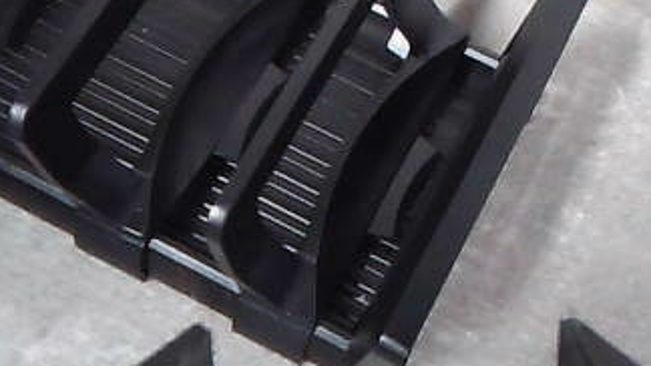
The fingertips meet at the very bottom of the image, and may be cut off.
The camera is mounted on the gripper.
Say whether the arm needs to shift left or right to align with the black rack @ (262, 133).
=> left
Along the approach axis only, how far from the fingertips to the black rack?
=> 95 mm
